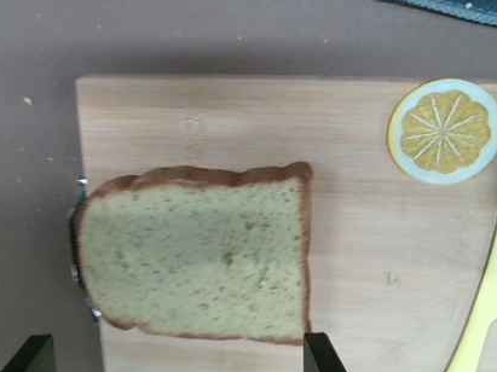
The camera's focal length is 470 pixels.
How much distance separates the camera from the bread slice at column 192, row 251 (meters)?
Looks like 0.282 m.
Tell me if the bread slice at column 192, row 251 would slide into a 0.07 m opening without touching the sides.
No.
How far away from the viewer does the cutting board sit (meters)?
Approximately 0.280 m.
